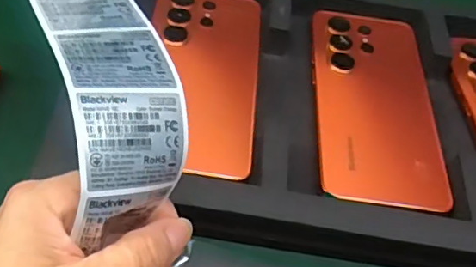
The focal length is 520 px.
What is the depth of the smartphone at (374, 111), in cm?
34.4
